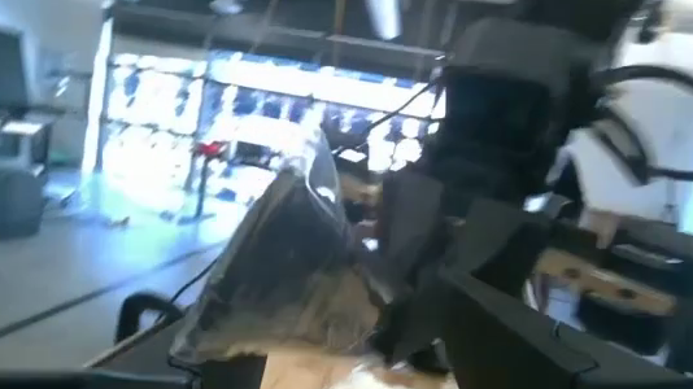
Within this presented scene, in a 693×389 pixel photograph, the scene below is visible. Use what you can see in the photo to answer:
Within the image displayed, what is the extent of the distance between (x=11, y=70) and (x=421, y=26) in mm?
3635

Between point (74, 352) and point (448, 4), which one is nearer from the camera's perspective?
point (74, 352)

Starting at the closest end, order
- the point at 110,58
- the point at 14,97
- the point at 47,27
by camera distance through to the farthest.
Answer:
the point at 14,97 → the point at 47,27 → the point at 110,58

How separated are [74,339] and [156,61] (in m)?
3.316

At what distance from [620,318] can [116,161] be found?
5078 mm

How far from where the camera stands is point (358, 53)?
4137mm

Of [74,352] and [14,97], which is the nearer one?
[74,352]

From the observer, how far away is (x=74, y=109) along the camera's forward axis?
4.102 m

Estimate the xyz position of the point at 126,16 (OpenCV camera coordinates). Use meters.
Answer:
(-2.368, -1.920, 4.431)

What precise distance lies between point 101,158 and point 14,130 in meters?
1.204

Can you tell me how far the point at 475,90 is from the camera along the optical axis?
0.598 ft

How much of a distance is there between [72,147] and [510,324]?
5001 millimetres

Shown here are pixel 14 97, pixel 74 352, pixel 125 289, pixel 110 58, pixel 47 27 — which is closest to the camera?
pixel 74 352

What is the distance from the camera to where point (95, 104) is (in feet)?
14.423

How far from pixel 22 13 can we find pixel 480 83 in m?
4.966

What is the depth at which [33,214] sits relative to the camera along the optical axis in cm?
320.5

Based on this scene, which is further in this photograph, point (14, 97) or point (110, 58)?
point (110, 58)

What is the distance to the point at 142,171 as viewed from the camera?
4467mm

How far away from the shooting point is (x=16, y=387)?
1.26 inches

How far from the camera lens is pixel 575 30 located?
0.666ft

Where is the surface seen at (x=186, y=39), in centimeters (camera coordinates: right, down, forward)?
(-169.3, -163.3, 438.3)

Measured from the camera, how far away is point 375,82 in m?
4.121

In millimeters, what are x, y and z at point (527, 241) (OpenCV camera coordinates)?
(72, 19, 171)
